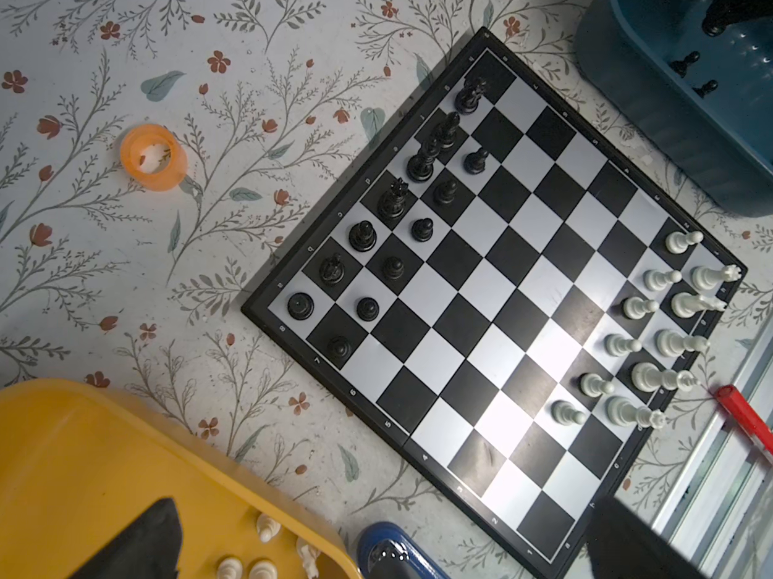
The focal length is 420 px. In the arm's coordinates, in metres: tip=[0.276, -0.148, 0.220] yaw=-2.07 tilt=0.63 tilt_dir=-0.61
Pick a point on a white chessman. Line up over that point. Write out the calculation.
White chessman: pixel (706, 276)
Where the gripper would land: (355, 411)
Offset right in the picture ≈ 0.270 m
Offset up in the picture ≈ 0.090 m
Picture right, in the arm's axes = (cos(yaw), sin(yaw)) = (cos(-2.07), sin(-2.07)) = (-0.479, -0.878)
Picture up, in the arm's axes = (-sin(yaw), cos(yaw)) = (0.878, -0.479)
Move = offset right * picture right + offset up * picture up = 0.270 * (-0.479, -0.878) + 0.090 * (0.878, -0.479) = (-0.050, -0.280) m
Target = tip + move = (0.276, -0.148) + (-0.050, -0.280) = (0.226, -0.428) m
Length of the move = sqrt((-0.050)^2 + (-0.280)^2) = 0.284 m
Lined up to begin with (within 0.02 m)? 0.284 >= 0.02, so no
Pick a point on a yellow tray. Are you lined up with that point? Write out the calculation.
Yellow tray: pixel (59, 459)
Where the gripper would land: (355, 411)
Offset right in the picture ≈ -0.191 m
Offset up in the picture ≈ -0.026 m
Picture right, in the arm's axes = (cos(yaw), sin(yaw)) = (cos(-2.07), sin(-2.07)) = (-0.479, -0.878)
Picture up, in the arm's axes = (-sin(yaw), cos(yaw)) = (0.878, -0.479)
Move = offset right * picture right + offset up * picture up = -0.191 * (-0.479, -0.878) + (-0.026) * (0.878, -0.479) = (0.069, 0.180) m
Target = tip + move = (0.276, -0.148) + (0.069, 0.180) = (0.345, 0.032) m
Length of the move = sqrt(0.069^2 + 0.180^2) = 0.193 m
Lined up (within 0.02 m)? 0.193 >= 0.02, so no
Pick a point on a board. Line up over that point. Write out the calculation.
Board: pixel (500, 310)
Where the gripper would land: (355, 411)
Offset right in the picture ≈ 0.106 m
Offset up in the picture ≈ 0.066 m
Picture right, in the arm's axes = (cos(yaw), sin(yaw)) = (cos(-2.07), sin(-2.07)) = (-0.479, -0.878)
Picture up, in the arm's axes = (-sin(yaw), cos(yaw)) = (0.878, -0.479)
Move = offset right * picture right + offset up * picture up = 0.106 * (-0.479, -0.878) + 0.066 * (0.878, -0.479) = (0.007, -0.125) m
Target = tip + move = (0.276, -0.148) + (0.007, -0.125) = (0.283, -0.273) m
Length of the move = sqrt(0.007^2 + (-0.125)^2) = 0.125 m
Lined up to begin with (within 0.02 m)? 0.125 >= 0.02, so no
